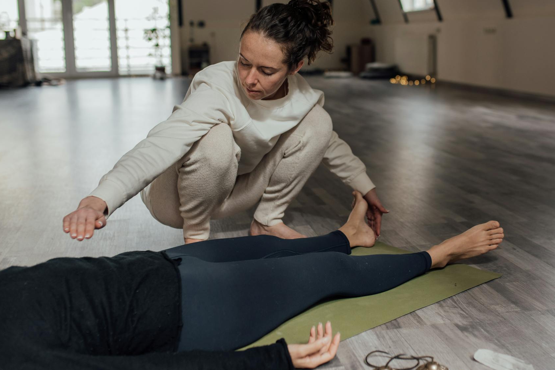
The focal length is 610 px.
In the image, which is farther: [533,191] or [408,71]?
[408,71]

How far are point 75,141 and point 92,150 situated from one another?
397 millimetres

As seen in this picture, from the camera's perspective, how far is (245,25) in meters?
1.58

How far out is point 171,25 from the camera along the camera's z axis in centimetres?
975

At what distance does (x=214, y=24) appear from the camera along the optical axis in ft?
33.3

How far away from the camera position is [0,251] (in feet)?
6.18

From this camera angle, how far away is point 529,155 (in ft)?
10.9

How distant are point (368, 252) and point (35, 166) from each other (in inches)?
81.5

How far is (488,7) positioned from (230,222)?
18.3 feet

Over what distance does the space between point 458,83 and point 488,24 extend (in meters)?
0.98

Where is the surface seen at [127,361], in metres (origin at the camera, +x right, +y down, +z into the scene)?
(-0.24, 0.28, 0.98)

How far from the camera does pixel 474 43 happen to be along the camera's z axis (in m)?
7.07

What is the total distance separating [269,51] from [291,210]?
3.24 feet

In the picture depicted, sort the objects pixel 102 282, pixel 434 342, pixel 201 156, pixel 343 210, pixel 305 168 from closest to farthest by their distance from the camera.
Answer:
pixel 102 282, pixel 434 342, pixel 201 156, pixel 305 168, pixel 343 210

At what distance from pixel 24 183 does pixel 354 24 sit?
8.66m

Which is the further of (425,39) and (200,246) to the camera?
(425,39)

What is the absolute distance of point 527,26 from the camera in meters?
5.99

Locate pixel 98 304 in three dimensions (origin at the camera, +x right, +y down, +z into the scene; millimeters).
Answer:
(-301, 202, 1030)

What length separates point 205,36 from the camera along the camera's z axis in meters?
10.1

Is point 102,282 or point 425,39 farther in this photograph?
point 425,39

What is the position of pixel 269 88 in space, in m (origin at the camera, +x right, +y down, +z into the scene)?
(-0.02, -0.24, 1.53)

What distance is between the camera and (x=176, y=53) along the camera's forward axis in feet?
32.3

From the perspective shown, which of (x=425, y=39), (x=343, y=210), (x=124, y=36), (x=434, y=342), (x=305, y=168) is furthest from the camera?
(x=124, y=36)
